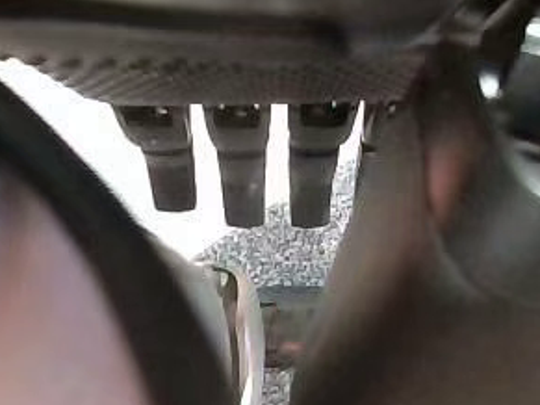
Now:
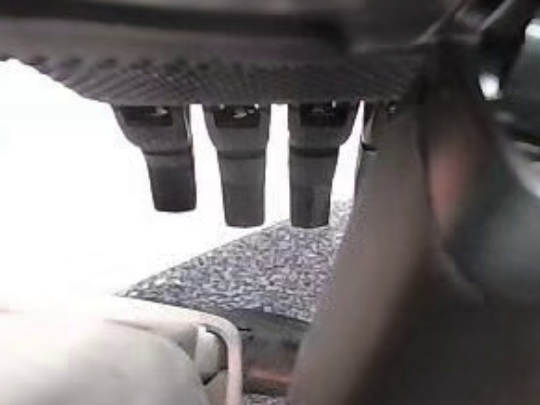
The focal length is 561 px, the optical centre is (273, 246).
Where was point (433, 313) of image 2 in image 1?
on the gripper
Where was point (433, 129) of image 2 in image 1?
on the gripper
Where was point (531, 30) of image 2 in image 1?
on the gripper
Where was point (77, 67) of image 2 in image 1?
on the gripper
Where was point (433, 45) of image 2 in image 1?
on the gripper
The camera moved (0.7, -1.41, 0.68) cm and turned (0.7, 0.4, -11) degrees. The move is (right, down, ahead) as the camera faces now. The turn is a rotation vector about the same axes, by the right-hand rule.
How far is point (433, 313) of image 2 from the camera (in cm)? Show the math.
Match in image 1: it moves with the camera, so can't triangulate
Depth by eye ≈ 6.8 cm
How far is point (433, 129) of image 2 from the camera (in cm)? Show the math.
Match in image 1: it moves with the camera, so can't triangulate
Depth by eye ≈ 6.4 cm
